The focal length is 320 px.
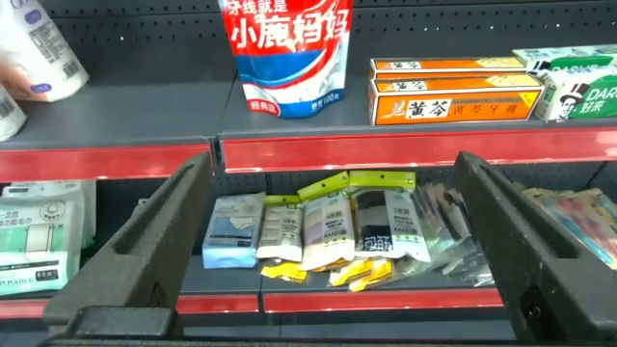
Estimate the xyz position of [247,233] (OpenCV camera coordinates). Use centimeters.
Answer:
(-13.8, 14.2, 72.9)

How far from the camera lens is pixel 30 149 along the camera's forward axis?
1.216 ft

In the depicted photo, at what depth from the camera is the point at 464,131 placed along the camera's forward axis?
1.209ft

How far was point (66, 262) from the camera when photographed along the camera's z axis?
679mm

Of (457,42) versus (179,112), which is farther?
(457,42)

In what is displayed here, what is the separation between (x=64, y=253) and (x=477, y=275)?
934 mm

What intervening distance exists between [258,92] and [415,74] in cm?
18.8

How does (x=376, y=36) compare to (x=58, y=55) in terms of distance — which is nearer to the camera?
(x=58, y=55)

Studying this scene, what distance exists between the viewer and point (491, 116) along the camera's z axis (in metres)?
0.374

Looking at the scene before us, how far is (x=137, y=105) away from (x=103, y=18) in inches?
9.93

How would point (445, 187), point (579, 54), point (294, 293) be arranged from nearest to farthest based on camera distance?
point (579, 54), point (294, 293), point (445, 187)

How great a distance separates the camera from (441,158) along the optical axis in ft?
1.243

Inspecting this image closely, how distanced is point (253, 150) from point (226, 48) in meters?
0.288

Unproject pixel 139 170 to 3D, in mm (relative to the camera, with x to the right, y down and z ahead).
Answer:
(-200, -2, 375)

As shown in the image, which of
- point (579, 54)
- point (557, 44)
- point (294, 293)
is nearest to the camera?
point (579, 54)

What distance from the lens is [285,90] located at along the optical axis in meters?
0.366

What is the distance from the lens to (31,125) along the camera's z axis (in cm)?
40.4

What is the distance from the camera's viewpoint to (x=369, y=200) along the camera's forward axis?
2.421 ft

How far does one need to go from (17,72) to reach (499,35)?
0.749m

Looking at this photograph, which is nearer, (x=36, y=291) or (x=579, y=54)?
(x=579, y=54)

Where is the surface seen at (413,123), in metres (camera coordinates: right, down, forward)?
(0.125, -0.057, 0.375)

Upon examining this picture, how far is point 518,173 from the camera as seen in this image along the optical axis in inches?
32.70

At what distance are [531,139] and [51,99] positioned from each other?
631 millimetres
